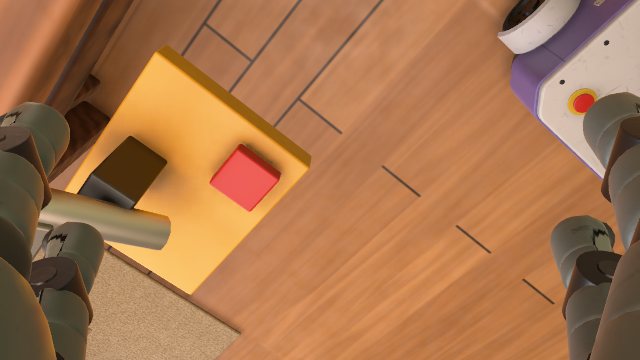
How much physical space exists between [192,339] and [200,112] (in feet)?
4.400

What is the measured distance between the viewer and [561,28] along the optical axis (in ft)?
2.903

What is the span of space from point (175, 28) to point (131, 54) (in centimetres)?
12.4

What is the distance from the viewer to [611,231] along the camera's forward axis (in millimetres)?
139

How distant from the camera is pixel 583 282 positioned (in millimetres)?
117

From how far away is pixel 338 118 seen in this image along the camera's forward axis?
114.2 cm

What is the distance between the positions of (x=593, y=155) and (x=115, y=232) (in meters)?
0.858

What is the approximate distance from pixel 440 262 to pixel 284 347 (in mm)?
557

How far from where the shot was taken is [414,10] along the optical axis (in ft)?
3.339

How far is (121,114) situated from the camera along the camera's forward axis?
12.38 inches

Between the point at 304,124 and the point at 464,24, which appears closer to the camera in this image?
the point at 464,24

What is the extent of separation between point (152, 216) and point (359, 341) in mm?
1293

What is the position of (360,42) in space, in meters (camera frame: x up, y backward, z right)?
(0.296, -1.056, 0.087)

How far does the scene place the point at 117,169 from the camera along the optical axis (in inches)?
11.35

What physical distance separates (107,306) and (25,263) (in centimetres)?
153.9

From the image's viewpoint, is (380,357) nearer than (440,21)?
No

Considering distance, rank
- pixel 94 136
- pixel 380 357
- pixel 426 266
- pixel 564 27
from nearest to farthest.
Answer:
pixel 564 27 < pixel 94 136 < pixel 426 266 < pixel 380 357

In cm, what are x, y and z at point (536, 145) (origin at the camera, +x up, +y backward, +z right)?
(8.0, -114.2, 50.4)

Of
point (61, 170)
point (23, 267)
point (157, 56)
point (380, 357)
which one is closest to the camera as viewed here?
point (23, 267)

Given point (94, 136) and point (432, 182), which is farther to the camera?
point (432, 182)

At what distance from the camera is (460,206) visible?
4.044ft

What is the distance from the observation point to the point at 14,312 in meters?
0.061

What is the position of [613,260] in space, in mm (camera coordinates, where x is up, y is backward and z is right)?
(-20, -122, 73)
